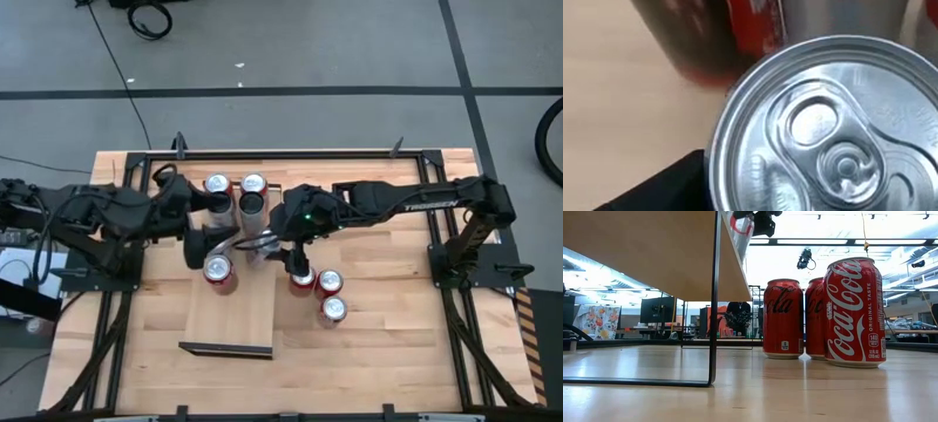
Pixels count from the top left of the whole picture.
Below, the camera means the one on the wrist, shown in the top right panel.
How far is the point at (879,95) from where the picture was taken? 9.3cm.
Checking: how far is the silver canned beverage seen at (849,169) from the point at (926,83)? 2.6cm.
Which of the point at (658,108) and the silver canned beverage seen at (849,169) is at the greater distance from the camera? The point at (658,108).
